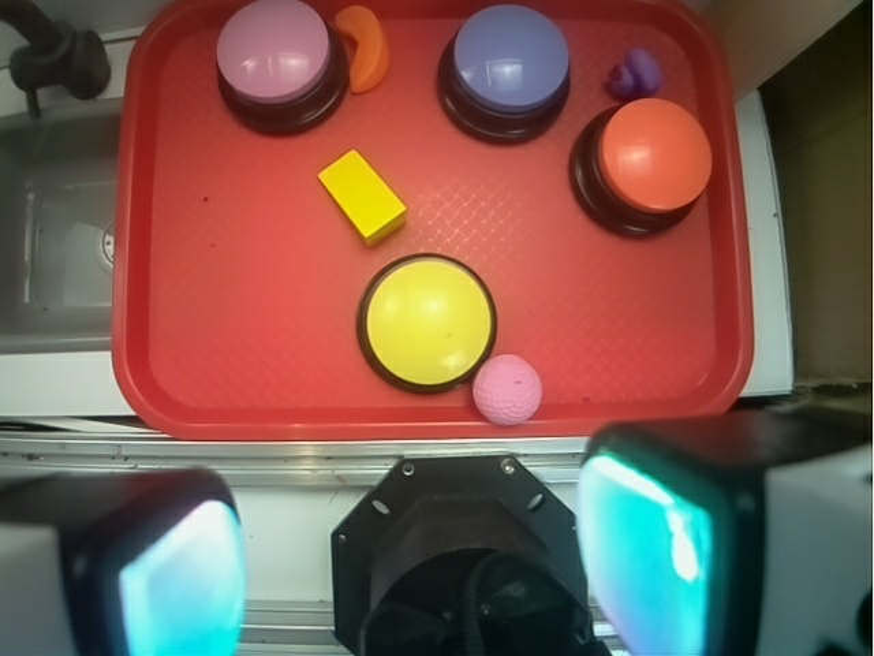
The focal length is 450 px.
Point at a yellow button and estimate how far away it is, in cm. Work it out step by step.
Location: (428, 321)
Edges: (376, 373), (474, 275)
Apparent span = √((474 − 376)² + (373 − 275)²) = 139 px
Actual span ≈ 8.1 cm
Distance from the camera = focal length × actual span / apparent span = 450 × 8.1 / 139 = 26.2 cm
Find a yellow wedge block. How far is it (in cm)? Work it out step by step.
Location: (362, 194)
Edges: (343, 211), (384, 181)
Apparent span = √((384 − 343)² + (211 − 181)²) = 51 px
Actual span ≈ 3.1 cm
Distance from the camera = focal length × actual span / apparent span = 450 × 3.1 / 51 = 27.4 cm
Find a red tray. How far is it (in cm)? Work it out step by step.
Location: (217, 383)
Edges: (116, 220), (743, 220)
Apparent span = 743 − 116 = 627 px
Actual span ≈ 41.1 cm
Distance from the camera = focal length × actual span / apparent span = 450 × 41.1 / 627 = 29.5 cm
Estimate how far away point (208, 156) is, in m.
0.293
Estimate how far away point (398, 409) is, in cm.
28.6
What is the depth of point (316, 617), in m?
0.281
